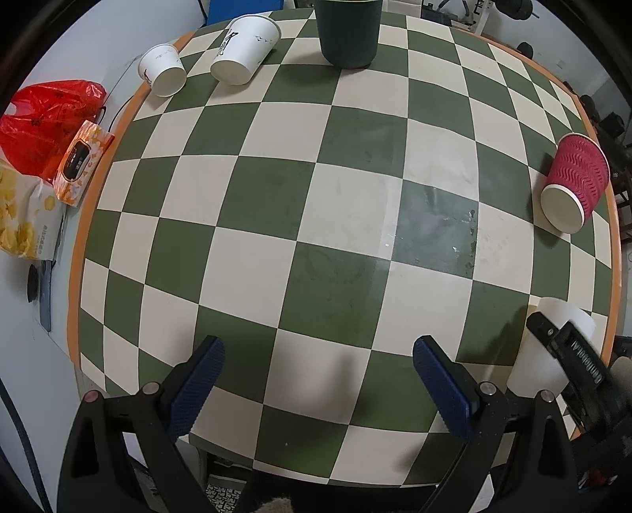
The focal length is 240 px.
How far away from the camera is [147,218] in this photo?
0.721ft

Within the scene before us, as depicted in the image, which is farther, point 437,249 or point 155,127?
point 155,127

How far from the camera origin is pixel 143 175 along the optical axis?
227 millimetres

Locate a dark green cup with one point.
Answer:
(348, 33)

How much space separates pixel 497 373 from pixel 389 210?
0.19 meters

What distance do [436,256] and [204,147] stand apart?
0.26 metres

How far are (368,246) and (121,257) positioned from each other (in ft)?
0.91

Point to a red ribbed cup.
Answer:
[574,183]

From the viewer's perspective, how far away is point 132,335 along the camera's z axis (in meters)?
0.21

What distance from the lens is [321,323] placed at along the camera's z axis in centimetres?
19.2

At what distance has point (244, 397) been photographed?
0.19 meters

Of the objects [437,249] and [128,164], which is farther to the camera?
[128,164]

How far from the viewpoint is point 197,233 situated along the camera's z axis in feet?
0.69

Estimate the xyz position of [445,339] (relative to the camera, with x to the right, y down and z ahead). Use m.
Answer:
(0.109, 0.061, 0.180)

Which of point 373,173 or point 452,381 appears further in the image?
point 373,173

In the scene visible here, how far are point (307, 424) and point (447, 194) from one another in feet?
0.80

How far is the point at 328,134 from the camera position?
20.6 centimetres

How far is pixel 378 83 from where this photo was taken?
0.21 meters

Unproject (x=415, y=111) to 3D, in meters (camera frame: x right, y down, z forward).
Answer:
(0.102, -0.163, 0.200)
